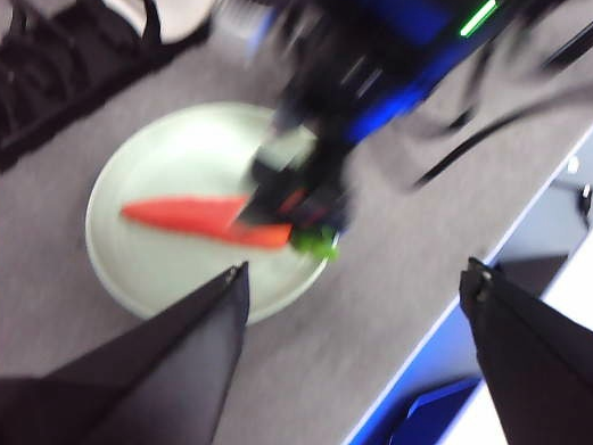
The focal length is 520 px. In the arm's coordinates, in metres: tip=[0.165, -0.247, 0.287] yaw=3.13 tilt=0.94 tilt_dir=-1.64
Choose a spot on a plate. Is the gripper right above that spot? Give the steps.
Plate: at (174, 173)
Spot straight below the gripper: (327, 427)
Error right in the image ≈ -0.137 m
Error up in the image ≈ 0.193 m
Image right, in the arm's axes = (cos(yaw), sin(yaw)) = (cos(3.13), sin(3.13)) = (-1.000, 0.012)
Image up, in the arm's axes = (-sin(yaw), cos(yaw)) = (-0.012, -1.000)
Move = error right × image right + error up × image up = -0.137 × (-1.000, 0.012) + 0.193 × (-0.012, -1.000) = (0.135, -0.195) m
Target = tip + move = (0.165, -0.247) + (0.135, -0.195) = (0.300, -0.442) m
Distance to move = √(0.135² + (-0.195)²) = 0.237 m
Lined up (within 0.02 m)? 0.237 ≥ 0.02, so no
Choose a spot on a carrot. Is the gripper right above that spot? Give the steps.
Carrot: at (184, 219)
Spot straight below the gripper: (327, 427)
Error right in the image ≈ -0.117 m
Error up in the image ≈ 0.143 m
Image right, in the arm's axes = (cos(yaw), sin(yaw)) = (cos(3.13), sin(3.13)) = (-1.000, 0.012)
Image up, in the arm's axes = (-sin(yaw), cos(yaw)) = (-0.012, -1.000)
Move = error right × image right + error up × image up = -0.117 × (-1.000, 0.012) + 0.143 × (-0.012, -1.000) = (0.115, -0.144) m
Target = tip + move = (0.165, -0.247) + (0.115, -0.144) = (0.280, -0.391) m
Distance to move = √(0.115² + (-0.144)²) = 0.184 m
Lined up (within 0.02 m)? 0.184 ≥ 0.02, so no
